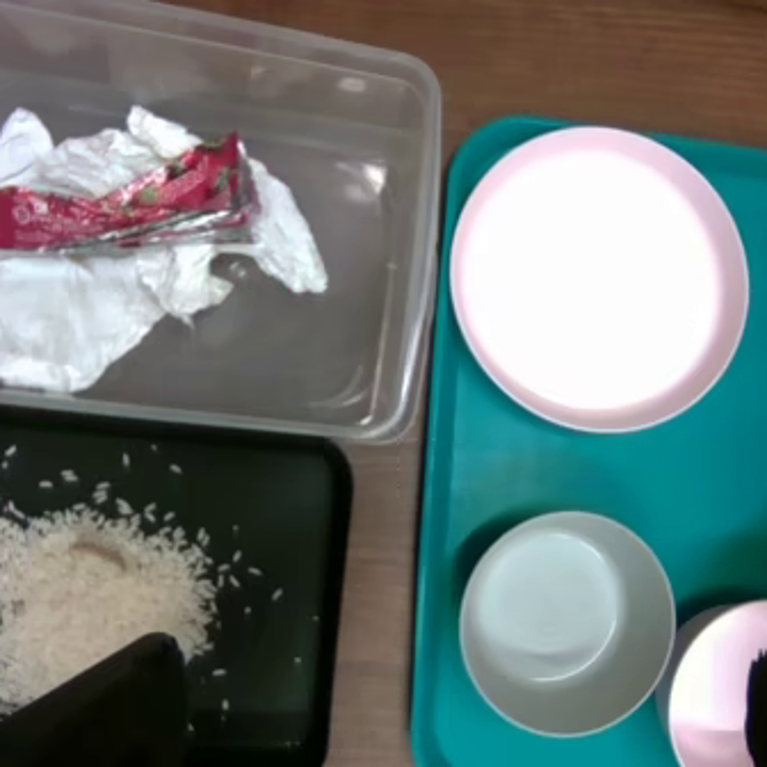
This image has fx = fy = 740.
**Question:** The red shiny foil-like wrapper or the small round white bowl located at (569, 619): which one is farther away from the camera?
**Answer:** small round white bowl

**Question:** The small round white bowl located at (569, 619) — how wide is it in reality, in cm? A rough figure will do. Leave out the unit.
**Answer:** 12

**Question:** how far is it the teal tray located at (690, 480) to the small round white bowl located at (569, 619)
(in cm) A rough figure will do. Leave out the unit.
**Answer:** 12

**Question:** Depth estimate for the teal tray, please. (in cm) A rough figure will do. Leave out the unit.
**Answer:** 47

